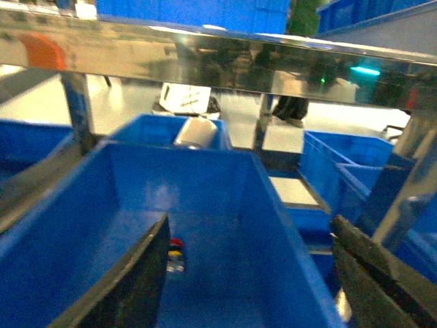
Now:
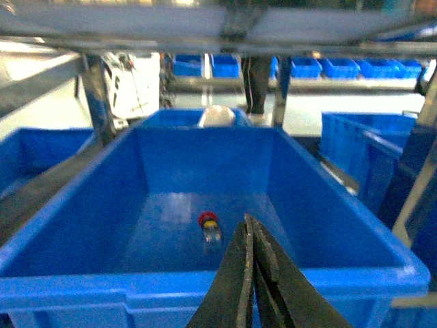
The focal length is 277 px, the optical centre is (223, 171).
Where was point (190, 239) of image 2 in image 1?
hidden
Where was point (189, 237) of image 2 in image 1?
hidden
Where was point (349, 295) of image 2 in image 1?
out of view
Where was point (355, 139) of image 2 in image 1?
[331, 164]
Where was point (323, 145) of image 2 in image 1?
[302, 163]
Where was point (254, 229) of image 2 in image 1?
on the gripper
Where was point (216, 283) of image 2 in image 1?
on the gripper
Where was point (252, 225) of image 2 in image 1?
on the gripper
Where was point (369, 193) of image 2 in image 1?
hidden
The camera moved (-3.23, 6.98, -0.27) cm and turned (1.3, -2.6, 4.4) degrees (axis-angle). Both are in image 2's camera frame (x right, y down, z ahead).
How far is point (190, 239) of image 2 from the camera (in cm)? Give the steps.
In image 1: hidden, so can't triangulate
Depth by eye ≈ 53.7 cm
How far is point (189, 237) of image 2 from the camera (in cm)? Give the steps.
In image 1: hidden, so can't triangulate
Depth by eye ≈ 54.3 cm
